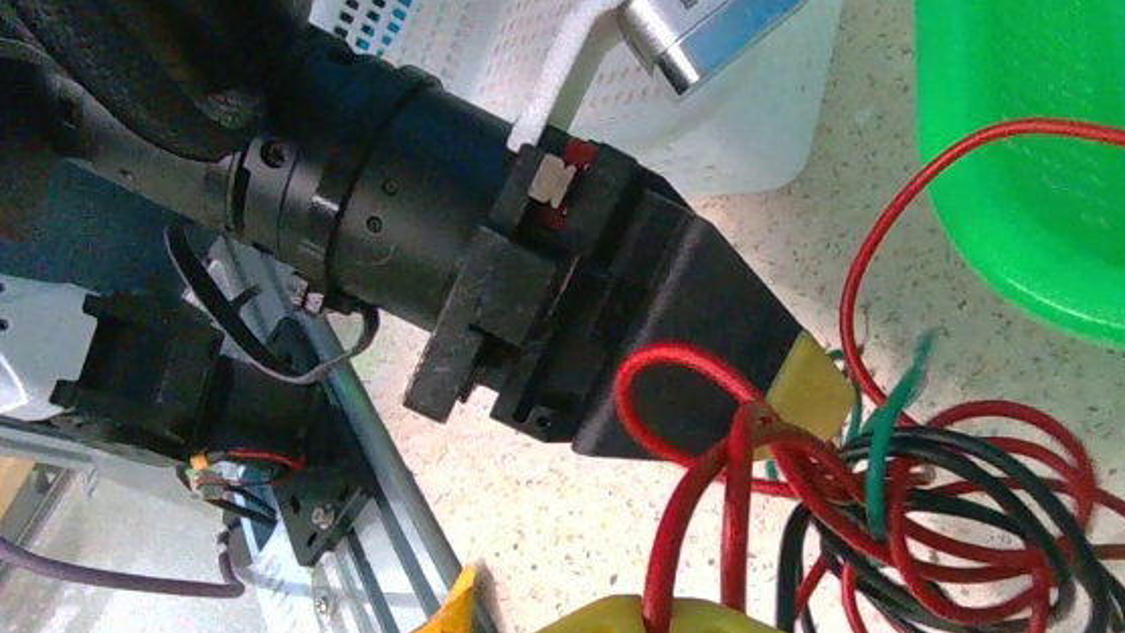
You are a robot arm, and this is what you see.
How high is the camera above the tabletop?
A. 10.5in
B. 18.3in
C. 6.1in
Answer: A
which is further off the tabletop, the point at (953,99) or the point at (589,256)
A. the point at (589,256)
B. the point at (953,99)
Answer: A
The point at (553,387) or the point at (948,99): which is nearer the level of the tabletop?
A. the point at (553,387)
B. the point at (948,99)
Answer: B
